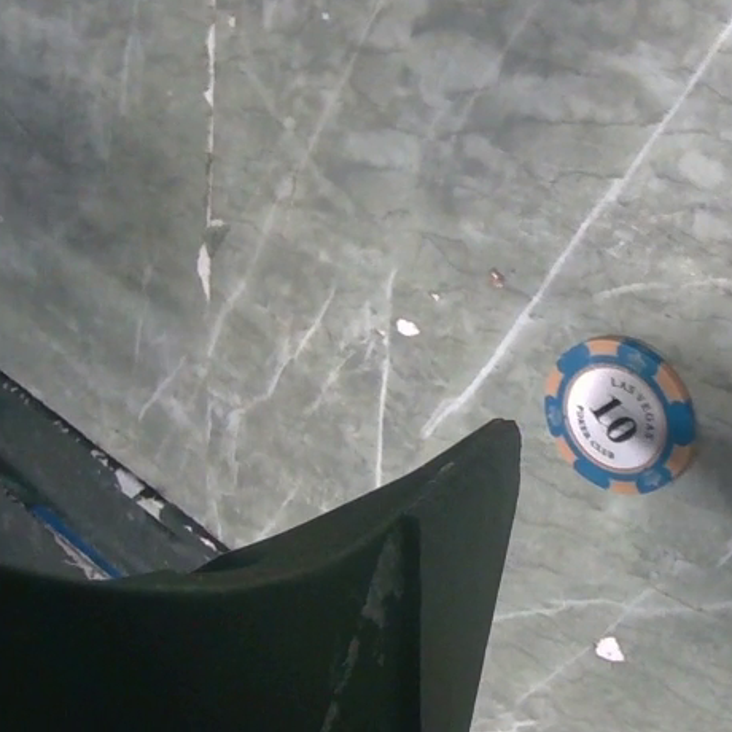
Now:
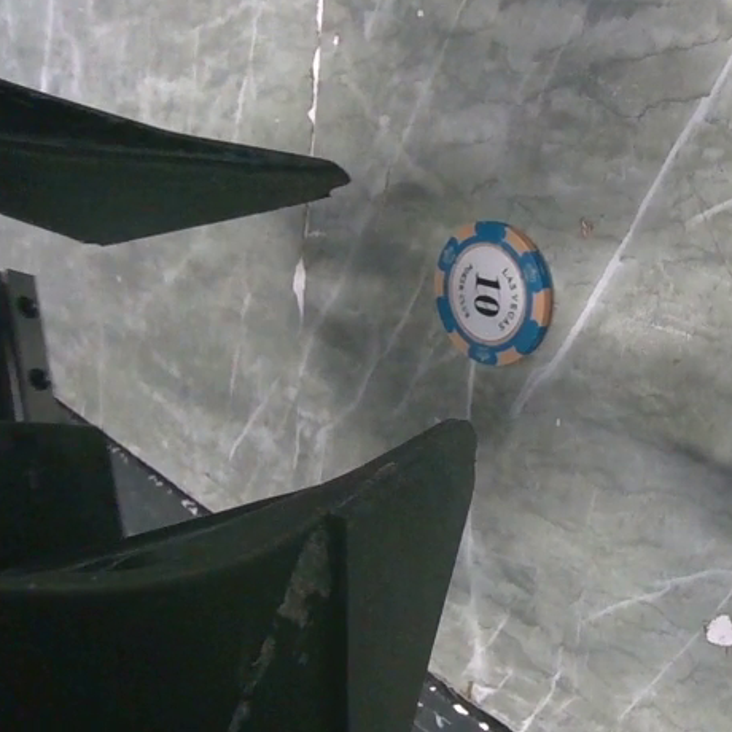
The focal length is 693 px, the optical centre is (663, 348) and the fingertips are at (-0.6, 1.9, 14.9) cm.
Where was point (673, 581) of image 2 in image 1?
[569, 603]
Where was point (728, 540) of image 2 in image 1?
[617, 578]
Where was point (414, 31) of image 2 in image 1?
[319, 34]
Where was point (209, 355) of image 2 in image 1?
[110, 318]
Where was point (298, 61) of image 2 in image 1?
[190, 33]
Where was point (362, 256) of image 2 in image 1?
[268, 256]
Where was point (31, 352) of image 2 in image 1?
out of view
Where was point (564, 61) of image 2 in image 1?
[478, 107]
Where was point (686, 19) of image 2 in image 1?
[604, 95]
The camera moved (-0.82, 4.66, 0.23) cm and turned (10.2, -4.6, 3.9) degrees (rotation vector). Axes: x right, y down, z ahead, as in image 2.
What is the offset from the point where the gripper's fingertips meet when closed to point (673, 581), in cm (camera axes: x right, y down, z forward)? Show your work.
Match in image 1: (569, 603)
Lens distortion: small
With the camera's turn undone = (569, 603) rotated by (-10.2, 4.6, -3.9) degrees = (643, 757)
Shift in y = 757 - 581 = 176 px
Pixels from centre = 757 - 348 = 409 px
Depth = (focal length * move down - pixels from centre * move ahead) / shift = (693 * 4.66 - 409 * 0.23) / 176 = (3229.38 - 94.07) / 176 = 3135.31 / 176 = 17.8 cm
Right of the camera = (x - centre x) * depth / focal length = (673 - 663) * 17.8 / 693 = 0.3 cm
Down from the camera = (y - centre y) * depth / focal length = (581 - 348) * 17.8 / 693 = 6.0 cm
Offset = (right, down, depth) - fingertips = (0.3, 6.0, 17.8) - (-0.6, 1.9, 14.9) = (0.9, 4.1, 2.9) cm
Between the fingers? no
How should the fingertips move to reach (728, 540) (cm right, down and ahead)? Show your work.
Match in image 1: (617, 578)
Lens distortion: small
With the camera's turn undone = (617, 578) rotated by (-10.2, 4.6, -3.9) degrees = (693, 726)
Shift in y = 726 - 540 = 186 px
Pixels from centre = 726 - 348 = 378 px
Depth = (focal length * move down - pixels from centre * move ahead) / shift = (693 * 4.66 - 378 * 0.23) / 186 = (3229.38 - 86.94) / 186 = 3142.44 / 186 = 16.9 cm
Right of the camera = (x - centre x) * depth / focal length = (728 - 663) * 16.9 / 693 = 1.6 cm
Down from the camera = (y - centre y) * depth / focal length = (540 - 348) * 16.9 / 693 = 4.7 cm
Offset = (right, down, depth) - fingertips = (1.6, 4.7, 16.9) - (-0.6, 1.9, 14.9) = (2.2, 2.8, 2.0) cm
Between the fingers? no
